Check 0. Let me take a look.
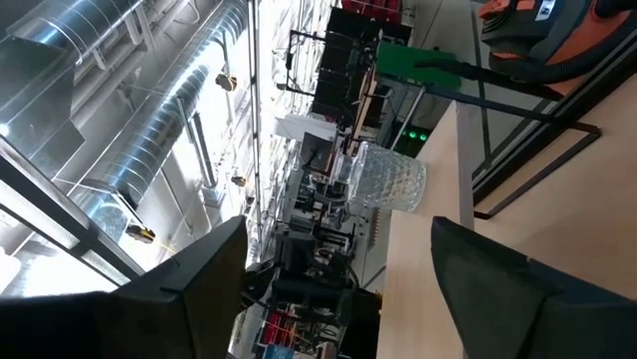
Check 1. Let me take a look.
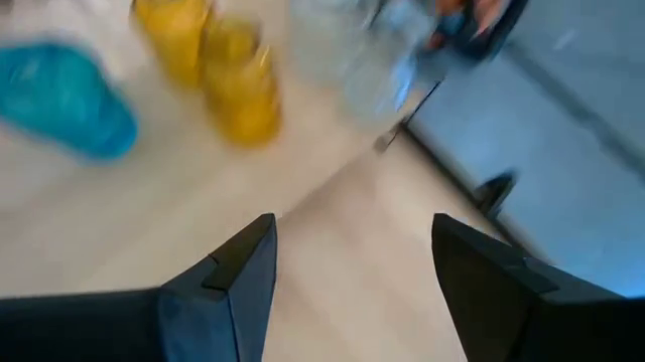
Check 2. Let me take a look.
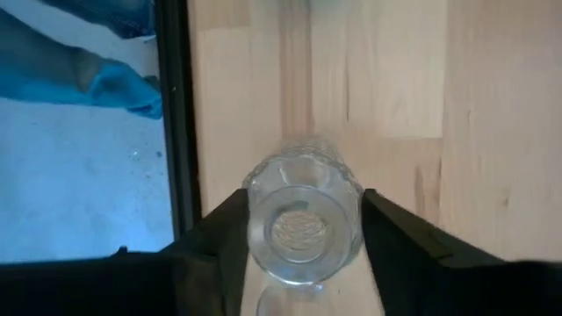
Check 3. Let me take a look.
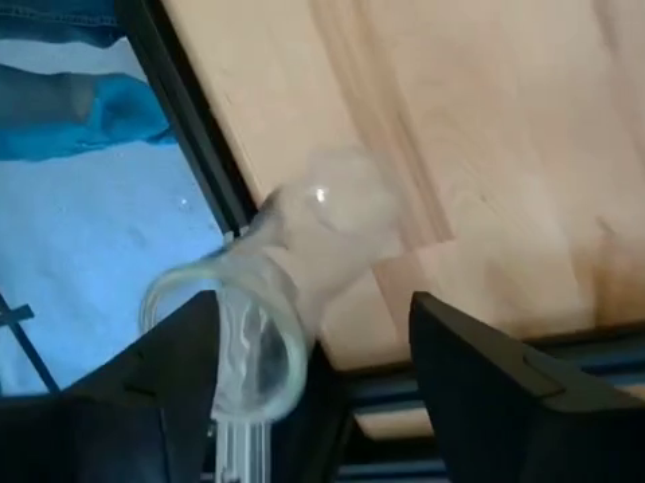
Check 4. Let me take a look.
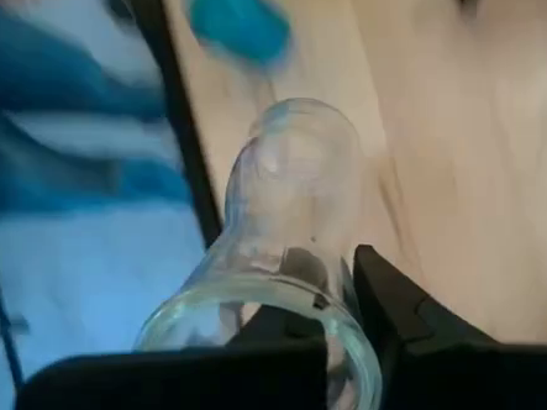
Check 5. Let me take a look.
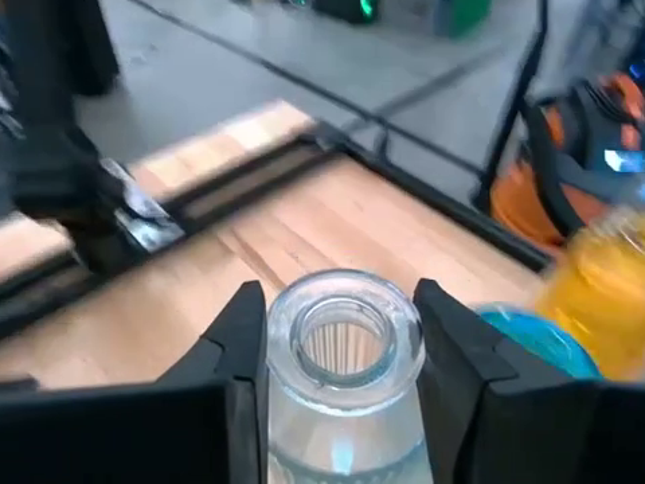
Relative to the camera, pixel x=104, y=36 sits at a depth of two hundred forty-three centimetres.
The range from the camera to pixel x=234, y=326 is eight centimetres.
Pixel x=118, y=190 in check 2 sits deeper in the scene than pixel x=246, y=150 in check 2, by seventy-two centimetres.
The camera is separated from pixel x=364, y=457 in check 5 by nine centimetres.
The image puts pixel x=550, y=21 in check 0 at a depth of ninety-seven centimetres.
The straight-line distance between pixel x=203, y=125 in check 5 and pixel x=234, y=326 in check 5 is two hundred forty-two centimetres.
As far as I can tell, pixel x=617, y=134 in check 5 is one hundred thirty centimetres from the camera.
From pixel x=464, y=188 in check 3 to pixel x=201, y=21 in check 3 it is sixteen centimetres.
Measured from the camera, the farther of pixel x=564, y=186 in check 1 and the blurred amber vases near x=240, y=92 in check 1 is pixel x=564, y=186 in check 1.
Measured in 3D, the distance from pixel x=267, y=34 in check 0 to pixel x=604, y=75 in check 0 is three hundred eighty-eight centimetres.
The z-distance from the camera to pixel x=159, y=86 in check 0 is two hundred ninety-nine centimetres.
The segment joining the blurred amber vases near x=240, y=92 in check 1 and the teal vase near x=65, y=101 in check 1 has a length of eleven centimetres.
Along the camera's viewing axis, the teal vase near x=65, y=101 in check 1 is twenty-one centimetres out.
